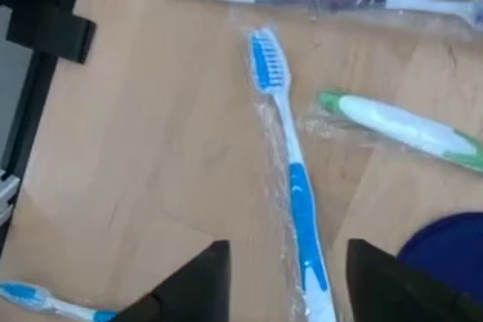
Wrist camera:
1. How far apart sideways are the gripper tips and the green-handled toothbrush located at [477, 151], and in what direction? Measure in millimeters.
right by 89
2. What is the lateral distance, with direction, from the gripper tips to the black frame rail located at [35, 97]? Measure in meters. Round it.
left by 0.14
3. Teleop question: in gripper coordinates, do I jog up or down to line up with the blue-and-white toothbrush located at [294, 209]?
down
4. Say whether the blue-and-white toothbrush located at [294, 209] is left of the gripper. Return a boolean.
false
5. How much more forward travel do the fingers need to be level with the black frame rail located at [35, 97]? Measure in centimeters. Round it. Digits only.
16
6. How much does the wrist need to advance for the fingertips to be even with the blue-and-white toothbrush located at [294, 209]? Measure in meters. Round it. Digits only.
0.09
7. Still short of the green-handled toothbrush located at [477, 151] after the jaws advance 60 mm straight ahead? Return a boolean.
true
